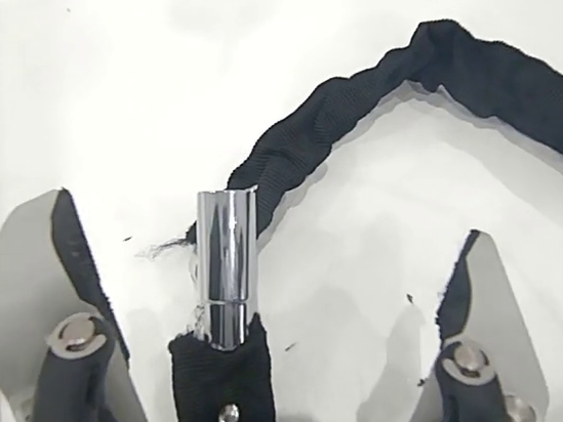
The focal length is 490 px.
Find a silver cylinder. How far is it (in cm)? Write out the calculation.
Location: (225, 216)
Opposite edges: (226, 191), (226, 349)
Span in pixels = 349 - 191 = 158 px
Real span ≈ 4.7 cm
Depth = focal length * real span / span in pixels = 490 * 4.7 / 158 = 14.6 cm
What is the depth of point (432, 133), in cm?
20.9
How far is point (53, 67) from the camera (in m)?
0.240
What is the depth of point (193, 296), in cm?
18.1
